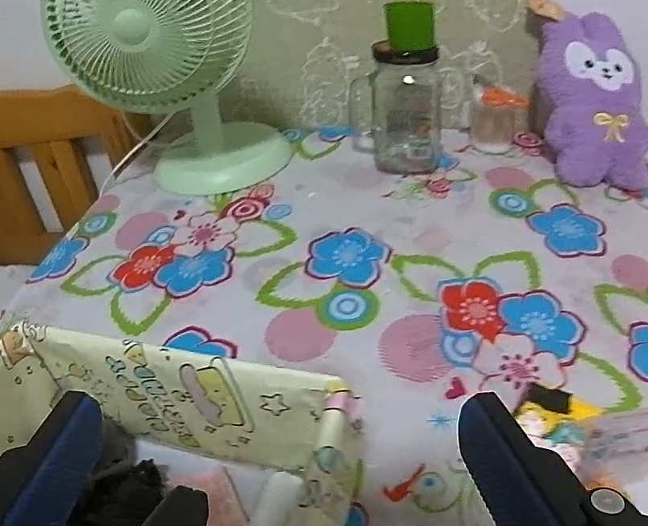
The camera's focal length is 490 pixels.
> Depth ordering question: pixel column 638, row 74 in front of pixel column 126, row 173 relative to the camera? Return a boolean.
True
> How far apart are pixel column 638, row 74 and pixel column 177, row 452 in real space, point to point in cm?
61.4
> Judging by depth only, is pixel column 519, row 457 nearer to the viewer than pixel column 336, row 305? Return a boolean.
True
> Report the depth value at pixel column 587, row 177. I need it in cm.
49.0
